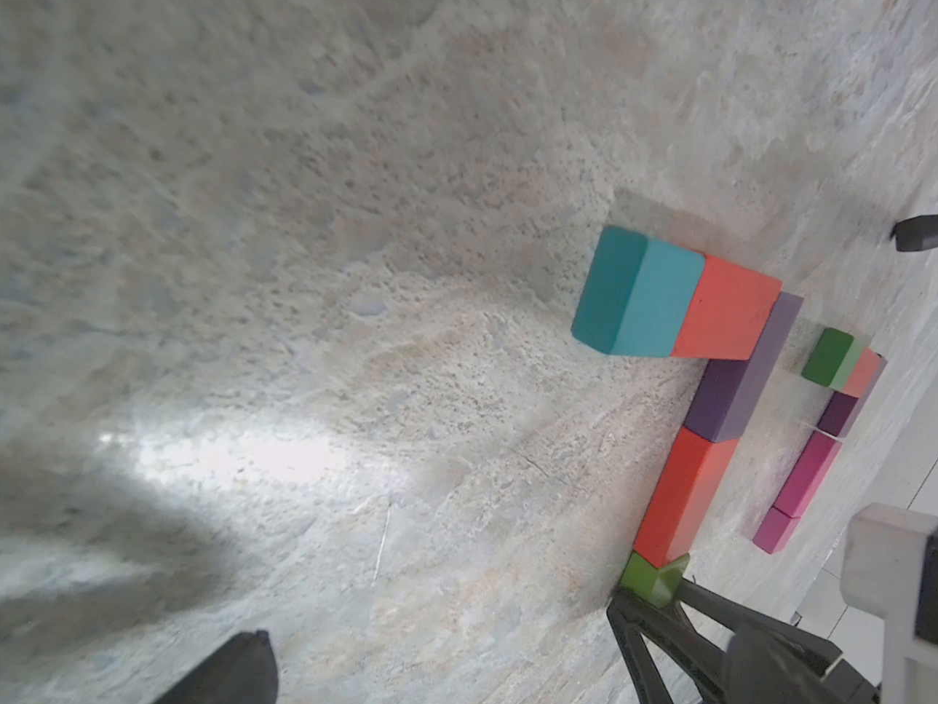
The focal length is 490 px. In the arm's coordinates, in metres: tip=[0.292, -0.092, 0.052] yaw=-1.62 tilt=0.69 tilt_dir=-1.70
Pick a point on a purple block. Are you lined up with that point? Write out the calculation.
Purple block: pixel (731, 388)
Going straight down, the gripper lands at: (399, 523)
Offset right in the image ≈ 0.135 m
Offset up in the image ≈ -0.007 m (measured in the arm's xy plane; from this camera angle, the point appears above the landing spot)
Image right, in the arm's axes = (cos(yaw), sin(yaw)) = (cos(-1.62), sin(-1.62)) = (-0.049, -0.999)
Image up, in the arm's axes = (-sin(yaw), cos(yaw)) = (0.999, -0.049)
Move = offset right × image right + offset up × image up = 0.135 × (-0.049, -0.999) + (-0.007) × (0.999, -0.049) = (-0.014, -0.135) m
Target = tip + move = (0.292, -0.092) + (-0.014, -0.135) = (0.278, -0.227) m
Length of the move = √((-0.014)² + (-0.135)²) = 0.136 m
Lined up (within 0.02 m)? 0.136 ≥ 0.02, so no
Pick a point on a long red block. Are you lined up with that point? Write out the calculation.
Long red block: pixel (685, 498)
Going straight down, the gripper lands at: (399, 523)
Offset right in the image ≈ 0.121 m
Offset up in the image ≈ -0.053 m (measured in the arm's xy plane; from this camera angle, the point appears above the landing spot)
Image right, in the arm's axes = (cos(yaw), sin(yaw)) = (cos(-1.62), sin(-1.62)) = (-0.049, -0.999)
Image up, in the arm's axes = (-sin(yaw), cos(yaw)) = (0.999, -0.049)
Move = offset right × image right + offset up × image up = 0.121 × (-0.049, -0.999) + (-0.053) × (0.999, -0.049) = (-0.059, -0.118) m
Target = tip + move = (0.292, -0.092) + (-0.059, -0.118) = (0.233, -0.210) m
Length of the move = √((-0.059)² + (-0.118)²) = 0.132 m
Lined up (within 0.02 m)? 0.132 ≥ 0.02, so no
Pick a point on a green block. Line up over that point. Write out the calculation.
Green block: pixel (652, 580)
Going straight down, the gripper lands at: (399, 523)
Offset right in the image ≈ 0.109 m
Offset up in the image ≈ -0.093 m
Image right, in the arm's axes = (cos(yaw), sin(yaw)) = (cos(-1.62), sin(-1.62)) = (-0.049, -0.999)
Image up, in the arm's axes = (-sin(yaw), cos(yaw)) = (0.999, -0.049)
Move = offset right × image right + offset up × image up = 0.109 × (-0.049, -0.999) + (-0.093) × (0.999, -0.049) = (-0.098, -0.104) m
Target = tip + move = (0.292, -0.092) + (-0.098, -0.104) = (0.194, -0.196) m
Length of the move = √((-0.098)² + (-0.104)²) = 0.143 m
Lined up before the move (within 0.02 m)? 0.143 ≥ 0.02, so no
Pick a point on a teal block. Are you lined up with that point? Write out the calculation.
Teal block: pixel (640, 306)
Going straight down, the gripper lands at: (399, 523)
Offset right in the image ≈ 0.066 m
Offset up in the image ≈ 0.042 m
Image right, in the arm's axes = (cos(yaw), sin(yaw)) = (cos(-1.62), sin(-1.62)) = (-0.049, -0.999)
Image up, in the arm's axes = (-sin(yaw), cos(yaw)) = (0.999, -0.049)
Move = offset right × image right + offset up × image up = 0.066 × (-0.049, -0.999) + 0.042 × (0.999, -0.049) = (0.039, -0.068) m
Target = tip + move = (0.292, -0.092) + (0.039, -0.068) = (0.331, -0.160) m
Length of the move = √(0.039² + (-0.068)²) = 0.078 m
Lined up (within 0.02 m)? 0.078 ≥ 0.02, so no
